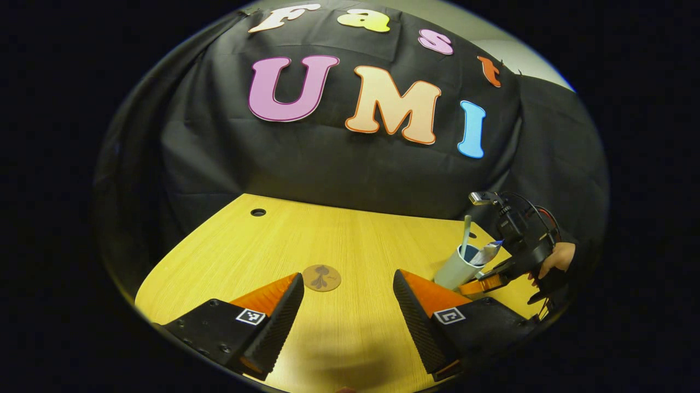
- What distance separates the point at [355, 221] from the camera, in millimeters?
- 597 mm
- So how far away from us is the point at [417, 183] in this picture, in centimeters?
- 67.4 cm
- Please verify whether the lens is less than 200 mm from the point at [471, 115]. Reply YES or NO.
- NO
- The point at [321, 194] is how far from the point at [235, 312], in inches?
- 23.7 in
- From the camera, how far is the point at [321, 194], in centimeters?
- 65.1 cm
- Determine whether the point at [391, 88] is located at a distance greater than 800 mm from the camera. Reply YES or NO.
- NO
